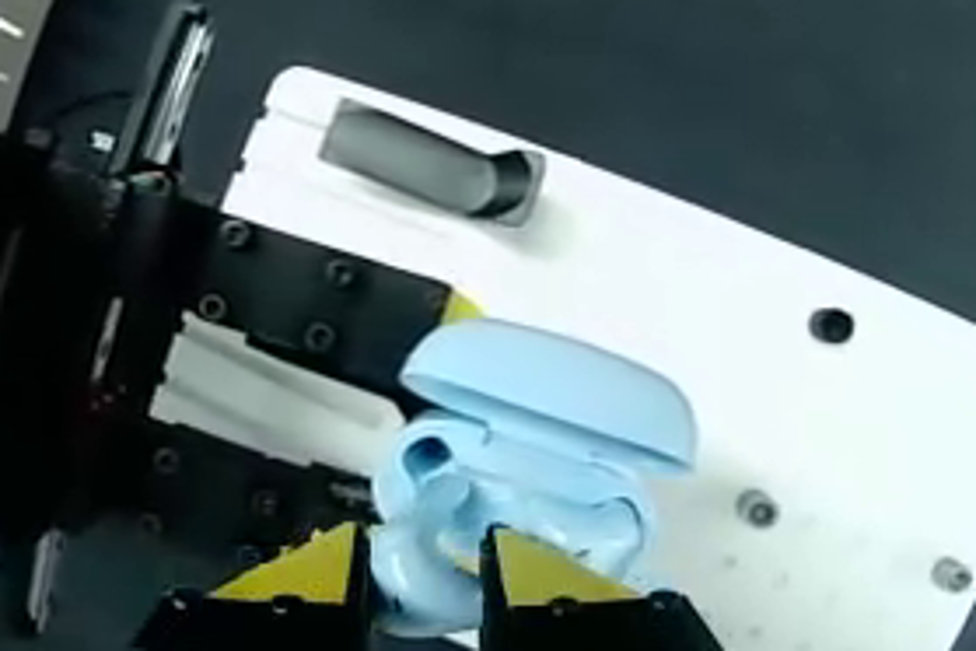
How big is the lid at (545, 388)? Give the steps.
Physical size ≈ 4.5 cm
Opposite edges: (417, 349), (694, 434)
Size in pixels = √((694 − 417)² + (434 − 349)²) = 290 px
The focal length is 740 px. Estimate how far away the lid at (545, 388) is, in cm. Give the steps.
Distance from the camera = focal length × physical size ÷ size in pixels = 740 × 4.5 ÷ 290 = 11.5 cm
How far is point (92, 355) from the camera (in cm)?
12.4
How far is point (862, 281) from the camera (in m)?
0.20
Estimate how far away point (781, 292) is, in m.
0.21
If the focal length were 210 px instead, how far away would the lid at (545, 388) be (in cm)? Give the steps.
Distance from the camera = focal length × physical size ÷ size in pixels = 210 × 4.5 ÷ 290 = 3.3 cm
